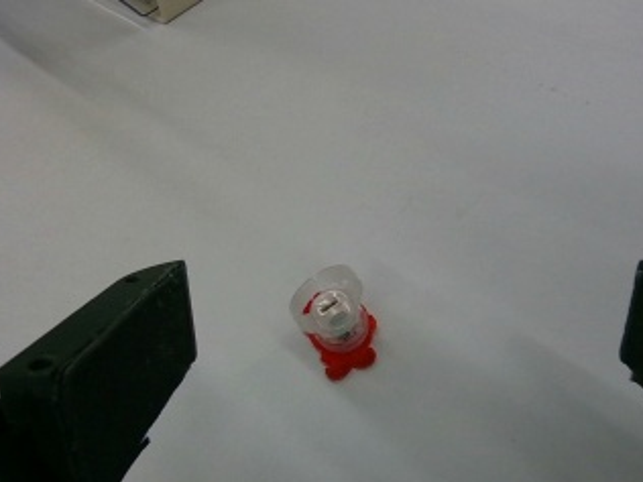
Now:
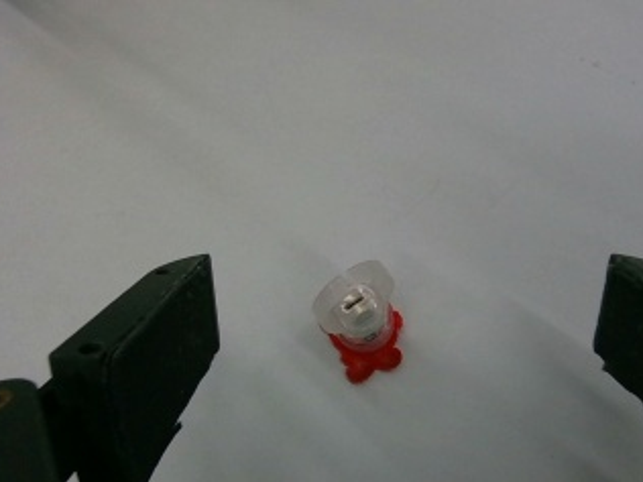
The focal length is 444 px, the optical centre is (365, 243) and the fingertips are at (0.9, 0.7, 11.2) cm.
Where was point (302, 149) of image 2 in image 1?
[287, 174]
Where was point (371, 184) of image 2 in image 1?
[349, 202]
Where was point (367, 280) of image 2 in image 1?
[337, 283]
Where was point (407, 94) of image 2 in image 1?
[384, 123]
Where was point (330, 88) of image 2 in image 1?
[314, 121]
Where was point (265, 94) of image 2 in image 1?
[256, 128]
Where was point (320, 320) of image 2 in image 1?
[300, 324]
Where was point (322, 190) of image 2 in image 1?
[304, 209]
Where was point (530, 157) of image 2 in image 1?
[497, 174]
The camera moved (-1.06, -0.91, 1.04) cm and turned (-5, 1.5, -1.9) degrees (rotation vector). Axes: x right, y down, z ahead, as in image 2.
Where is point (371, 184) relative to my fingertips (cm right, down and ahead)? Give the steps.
In image 1: (349, 202)
Lens distortion: small
Corrected for the turn = (349, 202) rotated by (5, -1.5, 1.9) degrees = (339, 162)
Parallax in x = 339 - 371 = -32 px
Pixels from centre = 339 - 365 = -26 px
Depth = (focal length * move right - pixels from centre * move ahead) / parallax = (444 * (-1.06) - (-26) * 1.04) / (-32) = (-470.64 - (-27.04)) / (-32) = -443.6 / (-32) = 13.9 cm
Right of the camera = (x - centre x) * depth / focal length = (371 - 365) * 13.9 / 444 = 0.2 cm
Down from the camera = (y - centre y) * depth / focal length = (184 - 243) * 13.9 / 444 = -1.8 cm
From the fingertips = (right, down, depth) - fingertips = (0.2, -1.8, 13.9) - (0.9, 0.7, 11.2) = (-0.7, -2.5, 2.7) cm
Between the fingers? no
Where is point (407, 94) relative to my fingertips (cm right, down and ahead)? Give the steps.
In image 1: (384, 123)
Lens distortion: small
Corrected for the turn = (384, 123) rotated by (5, -1.5, 1.9) degrees = (377, 81)
Parallax in x = 377 - 407 = -30 px
Pixels from centre = 377 - 365 = 12 px
Depth = (focal length * move right - pixels from centre * move ahead) / parallax = (444 * (-1.06) - 12 * 1.04) / (-30) = (-470.64 - 12.48) / (-30) = -483.12 / (-30) = 16.1 cm
Right of the camera = (x - centre x) * depth / focal length = (407 - 365) * 16.1 / 444 = 1.5 cm
Down from the camera = (y - centre y) * depth / focal length = (94 - 243) * 16.1 / 444 = -5.4 cm
From the fingertips = (right, down, depth) - fingertips = (1.5, -5.4, 16.1) - (0.9, 0.7, 11.2) = (0.6, -6.1, 4.9) cm
Between the fingers? no
